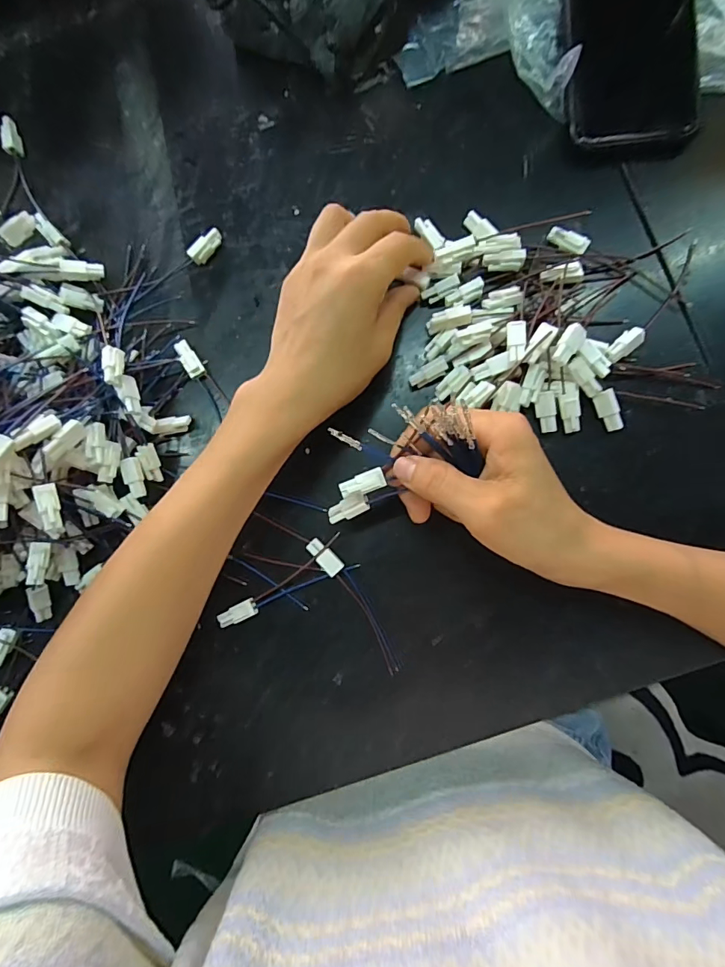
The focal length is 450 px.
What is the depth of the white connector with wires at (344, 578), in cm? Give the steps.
Endpoints: (313, 538), (399, 666)
Actual size ≈ 9.6 cm
Size in pixels = √((399 − 313)² + (666 − 538)²) = 154 px
Depth = focal length × actual size ÷ size in pixels = 450 × 9.6 ÷ 154 = 28.1 cm
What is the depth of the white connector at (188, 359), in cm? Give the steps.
Endpoints: (177, 341), (200, 378)
Actual size ≈ 2.9 cm
Size in pixels = √((200 − 177)² + (378 − 341)²) = 44 px
Depth = focal length × actual size ÷ size in pixels = 450 × 2.9 ÷ 44 = 29.7 cm
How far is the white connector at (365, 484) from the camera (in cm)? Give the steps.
Endpoints: (340, 493), (384, 475)
Actual size ≈ 2.6 cm
Size in pixels = √((384 − 340)² + (493 − 475)²) = 48 px
Depth = focal length × actual size ÷ size in pixels = 450 × 2.6 ÷ 48 = 24.4 cm
